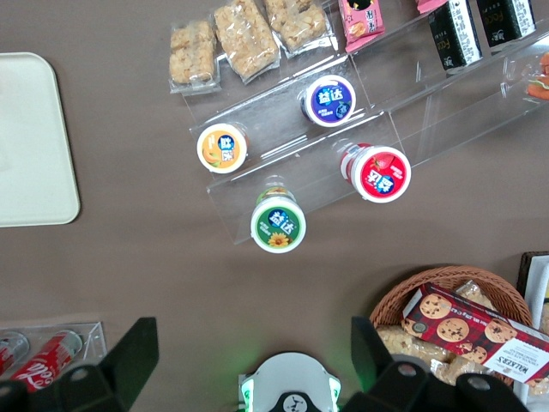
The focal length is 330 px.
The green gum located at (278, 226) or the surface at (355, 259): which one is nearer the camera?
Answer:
green gum located at (278, 226)
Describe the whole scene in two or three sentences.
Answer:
A brown surface holds a clear tiered rack with four round-lidded tubs and several packaged snacks. A pale tray lies at the left, red cans sit in a clear holder at the lower left, and a wicker basket with a cookie box and wrapped snacks is at the lower right. Dark gripper fingers and a white device with green lights appear along the bottom edge.
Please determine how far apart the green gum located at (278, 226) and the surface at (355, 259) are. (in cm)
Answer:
30.2
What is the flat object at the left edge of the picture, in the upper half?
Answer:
It is a pale, off-white tray with rounded corners.
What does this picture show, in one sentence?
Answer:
It shows an overhead view of packaged snacks, small tubs and cans arranged in clear holders and a basket on a brown surface, with a gripper at the bottom.
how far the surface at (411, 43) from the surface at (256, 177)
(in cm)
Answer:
31.6
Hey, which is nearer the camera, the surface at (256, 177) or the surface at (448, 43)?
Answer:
surface at (448, 43)
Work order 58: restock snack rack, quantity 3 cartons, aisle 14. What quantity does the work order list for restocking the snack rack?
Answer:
The work order lists 3 cartons.
